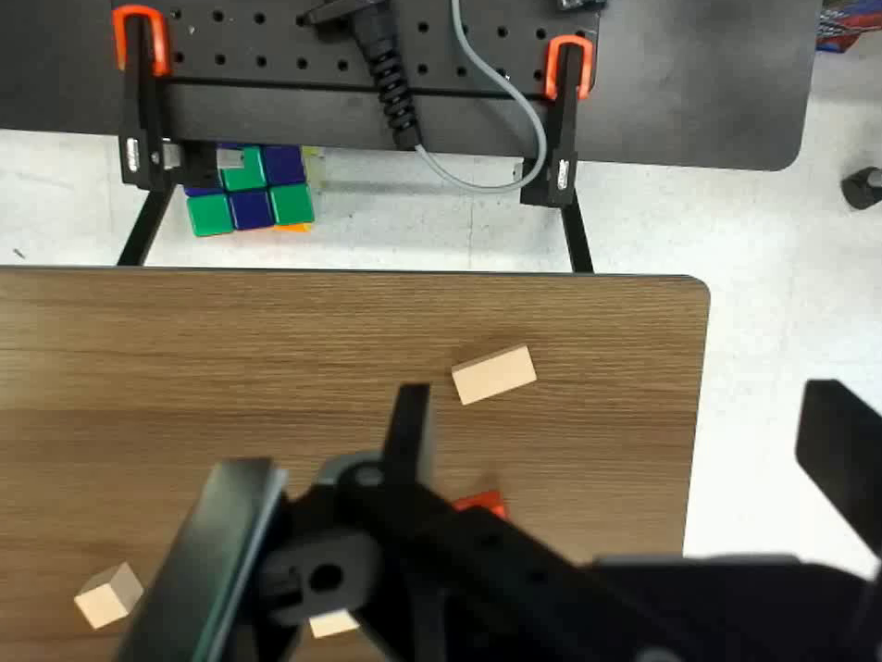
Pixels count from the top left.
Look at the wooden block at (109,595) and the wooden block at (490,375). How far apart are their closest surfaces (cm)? 29.7 cm
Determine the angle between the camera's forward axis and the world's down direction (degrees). 15 deg
